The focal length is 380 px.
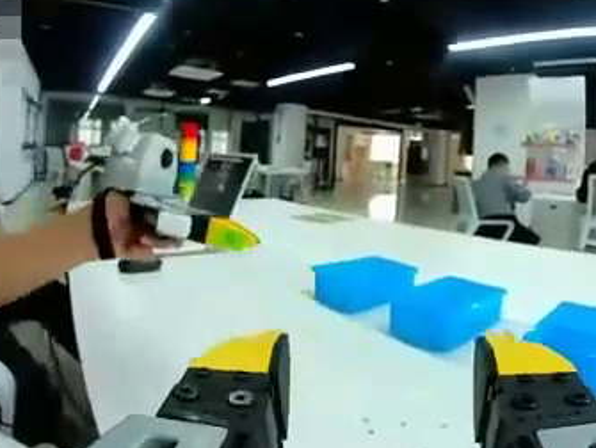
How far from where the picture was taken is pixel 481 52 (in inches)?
150.86

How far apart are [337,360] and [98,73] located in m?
6.693

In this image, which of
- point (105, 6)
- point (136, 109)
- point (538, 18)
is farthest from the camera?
point (136, 109)

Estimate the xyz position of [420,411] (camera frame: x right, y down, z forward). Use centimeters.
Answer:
(11.4, 19.9, 34.1)

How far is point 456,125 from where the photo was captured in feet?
14.120

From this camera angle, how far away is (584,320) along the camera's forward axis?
0.421 m

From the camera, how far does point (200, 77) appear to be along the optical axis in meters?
5.314

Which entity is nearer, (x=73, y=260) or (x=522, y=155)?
(x=73, y=260)

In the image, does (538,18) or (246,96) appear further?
(246,96)

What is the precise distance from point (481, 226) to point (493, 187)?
0.409 m

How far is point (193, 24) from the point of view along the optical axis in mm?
4143

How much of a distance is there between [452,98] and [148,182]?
15.418ft

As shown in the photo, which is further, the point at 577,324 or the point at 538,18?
the point at 538,18

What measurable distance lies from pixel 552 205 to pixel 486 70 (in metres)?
2.464

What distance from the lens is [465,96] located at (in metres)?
4.234

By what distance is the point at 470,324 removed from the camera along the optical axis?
48.1cm

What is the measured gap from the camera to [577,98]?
3.046 m

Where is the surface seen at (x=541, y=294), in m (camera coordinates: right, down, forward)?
(0.466, 0.159, 0.623)

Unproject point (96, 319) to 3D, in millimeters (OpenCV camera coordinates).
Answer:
(-318, 157, 516)

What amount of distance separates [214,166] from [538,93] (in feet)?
12.860

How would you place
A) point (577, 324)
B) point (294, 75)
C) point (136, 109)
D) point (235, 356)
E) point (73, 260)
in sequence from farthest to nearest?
point (136, 109)
point (294, 75)
point (577, 324)
point (73, 260)
point (235, 356)

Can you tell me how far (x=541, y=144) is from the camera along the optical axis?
3379mm

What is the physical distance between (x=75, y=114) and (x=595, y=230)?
6943mm
